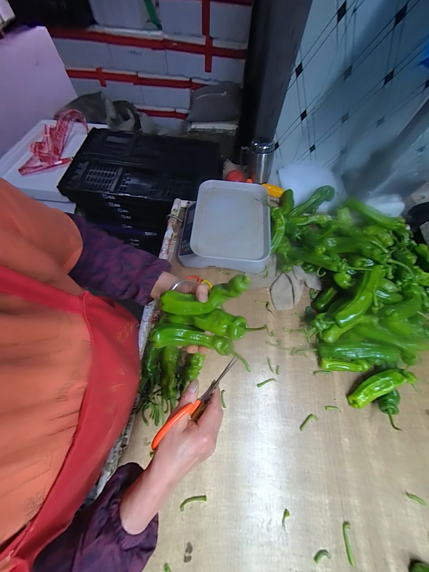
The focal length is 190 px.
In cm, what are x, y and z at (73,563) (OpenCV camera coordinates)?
(-14.8, 29.2, 20.4)

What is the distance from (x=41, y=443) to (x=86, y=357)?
3.05 inches

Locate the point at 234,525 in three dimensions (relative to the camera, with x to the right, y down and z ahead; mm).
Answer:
(39, 475, 386)

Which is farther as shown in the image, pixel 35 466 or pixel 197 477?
pixel 197 477

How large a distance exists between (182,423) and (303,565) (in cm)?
41.5

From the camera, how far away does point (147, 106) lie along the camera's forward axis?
162.3cm

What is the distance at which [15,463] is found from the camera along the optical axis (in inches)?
6.13

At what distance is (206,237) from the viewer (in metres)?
0.55

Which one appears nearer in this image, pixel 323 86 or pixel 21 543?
pixel 21 543

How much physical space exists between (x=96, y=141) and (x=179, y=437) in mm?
1212

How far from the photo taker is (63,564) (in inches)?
8.20

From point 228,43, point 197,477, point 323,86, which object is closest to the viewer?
point 197,477

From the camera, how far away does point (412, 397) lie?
49.7 cm

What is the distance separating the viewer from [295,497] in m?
0.41

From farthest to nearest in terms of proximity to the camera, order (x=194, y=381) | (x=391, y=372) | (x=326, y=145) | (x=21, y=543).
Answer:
(x=326, y=145), (x=391, y=372), (x=194, y=381), (x=21, y=543)

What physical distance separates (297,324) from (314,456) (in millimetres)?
299

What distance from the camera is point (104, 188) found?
777mm

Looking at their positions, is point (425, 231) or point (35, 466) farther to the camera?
point (425, 231)

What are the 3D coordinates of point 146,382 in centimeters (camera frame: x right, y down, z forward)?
(-17.0, 23.8, 48.2)

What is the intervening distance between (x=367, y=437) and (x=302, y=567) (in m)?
0.28

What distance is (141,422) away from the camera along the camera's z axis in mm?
447

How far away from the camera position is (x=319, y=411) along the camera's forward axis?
18.59 inches

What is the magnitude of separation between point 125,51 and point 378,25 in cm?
177.4
